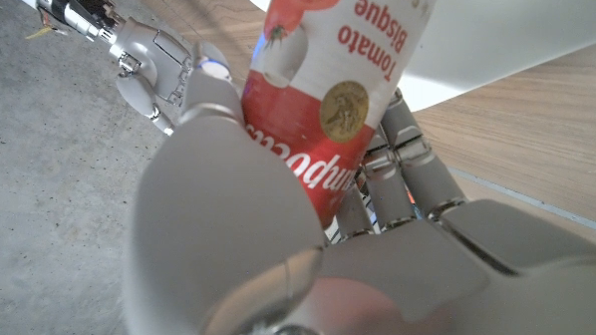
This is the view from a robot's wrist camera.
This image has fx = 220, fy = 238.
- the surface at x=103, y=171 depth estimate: 75.1 centimetres
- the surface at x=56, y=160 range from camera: 67.6 centimetres
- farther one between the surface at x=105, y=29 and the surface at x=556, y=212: the surface at x=105, y=29
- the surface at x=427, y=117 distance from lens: 24.6 centimetres
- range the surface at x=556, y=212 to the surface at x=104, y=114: 103.6 centimetres
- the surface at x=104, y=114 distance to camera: 71.0 centimetres
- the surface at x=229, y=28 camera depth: 40.8 centimetres
